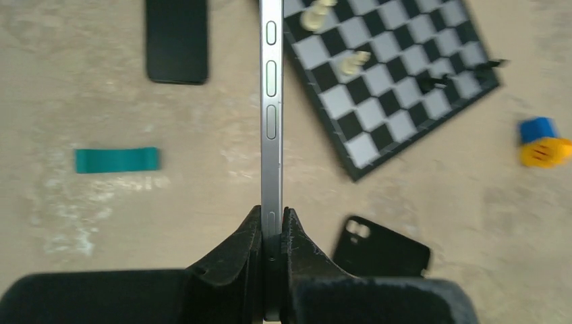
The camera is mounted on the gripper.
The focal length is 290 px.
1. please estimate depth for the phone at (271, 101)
0.100 metres.
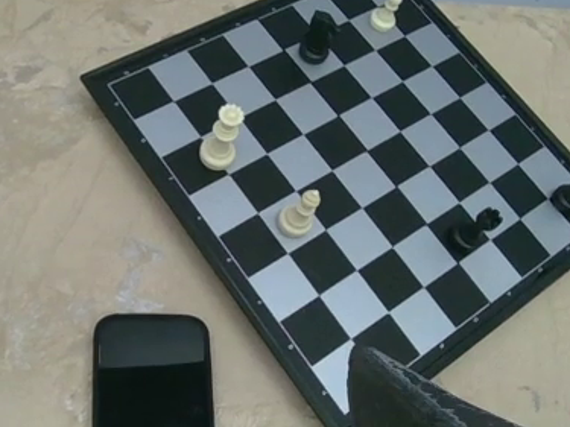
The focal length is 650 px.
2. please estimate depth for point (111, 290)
0.426 metres.
